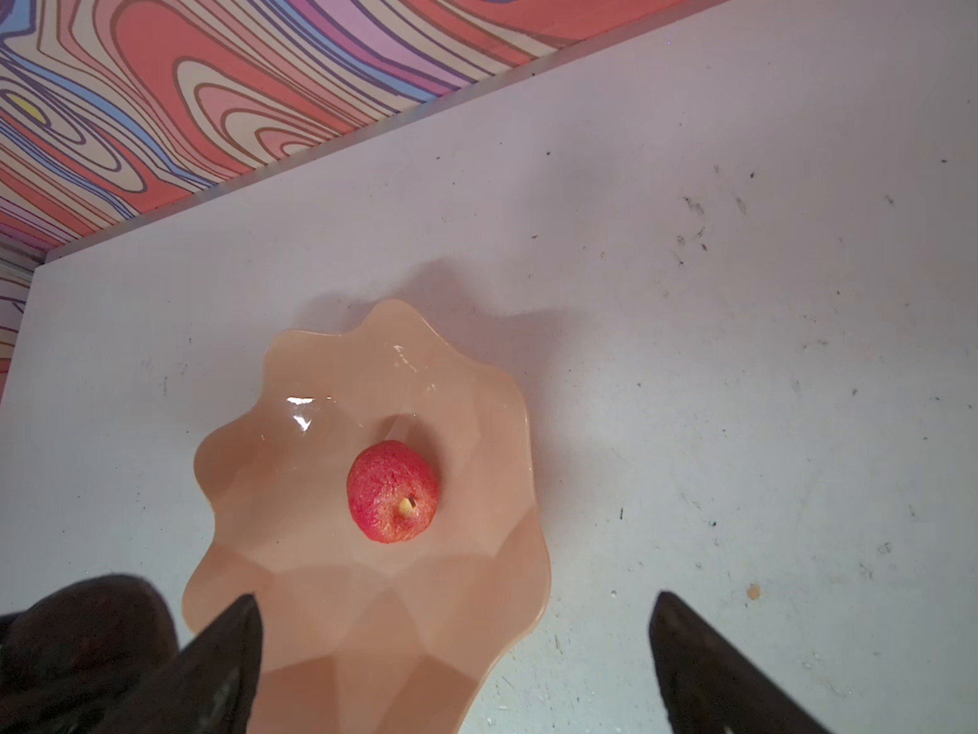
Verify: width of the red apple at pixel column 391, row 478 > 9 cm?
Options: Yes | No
No
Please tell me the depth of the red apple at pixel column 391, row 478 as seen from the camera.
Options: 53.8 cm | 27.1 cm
27.1 cm
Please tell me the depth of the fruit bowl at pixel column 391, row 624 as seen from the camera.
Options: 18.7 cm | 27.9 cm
27.9 cm
